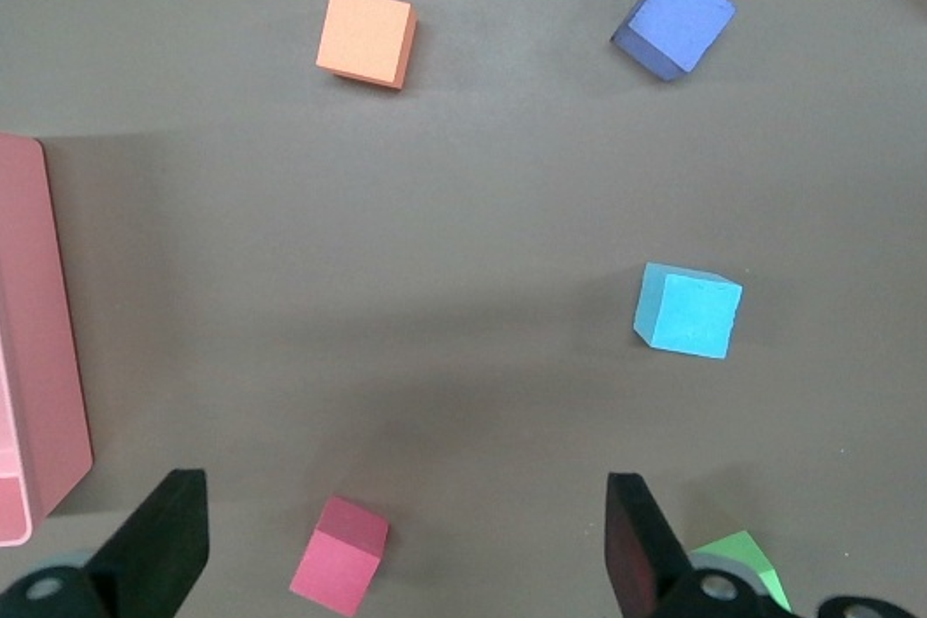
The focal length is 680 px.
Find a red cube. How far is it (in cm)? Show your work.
Pixel: (343, 554)
Endpoints: (310, 541), (376, 572)
Size in the image = √((376 − 310)² + (572 − 541)²) = 73 px
Actual size ≈ 5.9 cm
Depth = focal length × actual size / size in the image = 680 × 5.9 / 73 = 55.0 cm
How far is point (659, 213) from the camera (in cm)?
57.1
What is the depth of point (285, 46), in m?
0.560
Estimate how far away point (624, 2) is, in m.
0.552
